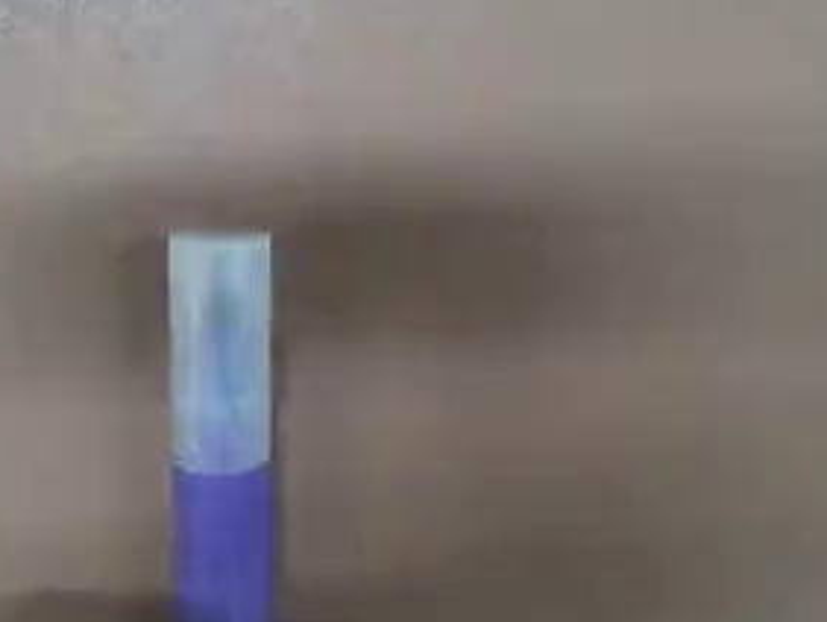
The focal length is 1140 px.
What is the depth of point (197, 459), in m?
0.175
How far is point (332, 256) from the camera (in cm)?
17.4
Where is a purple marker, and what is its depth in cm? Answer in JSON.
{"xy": [215, 268], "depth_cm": 17.0}
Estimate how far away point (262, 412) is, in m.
0.175
